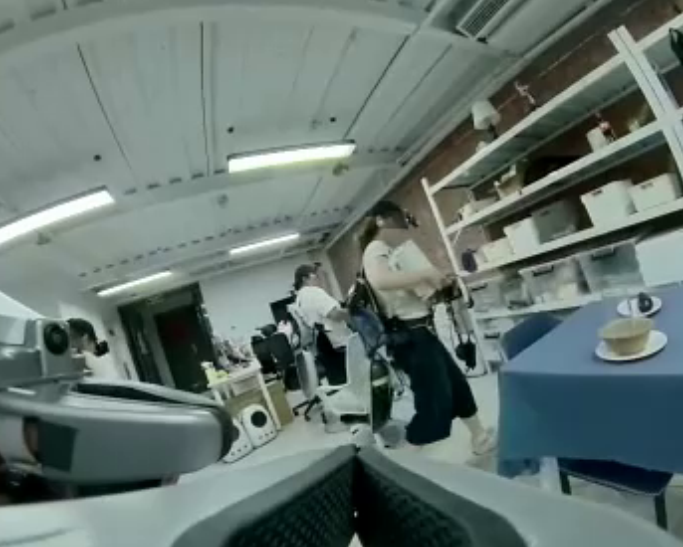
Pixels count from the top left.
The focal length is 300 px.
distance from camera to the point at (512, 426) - 61.3 cm
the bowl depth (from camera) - 46.1 cm
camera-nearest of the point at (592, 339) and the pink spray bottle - not in the image
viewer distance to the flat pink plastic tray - no flat pink plastic tray visible
